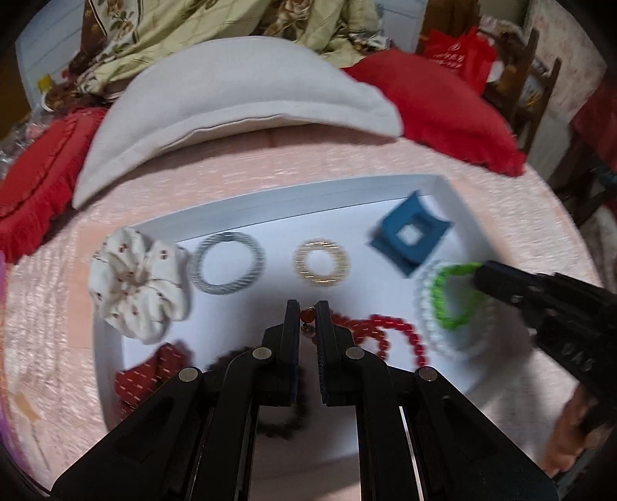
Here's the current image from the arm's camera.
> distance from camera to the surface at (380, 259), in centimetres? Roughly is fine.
The depth is 19 cm.
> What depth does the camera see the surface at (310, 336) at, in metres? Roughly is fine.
0.16 m from the camera.
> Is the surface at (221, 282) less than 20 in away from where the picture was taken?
Yes.
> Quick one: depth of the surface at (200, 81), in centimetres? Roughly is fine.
That's 19 cm.
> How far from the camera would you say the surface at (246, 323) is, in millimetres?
That's 159 mm.
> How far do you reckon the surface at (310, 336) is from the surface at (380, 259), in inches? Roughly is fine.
Straight line: 3 in.
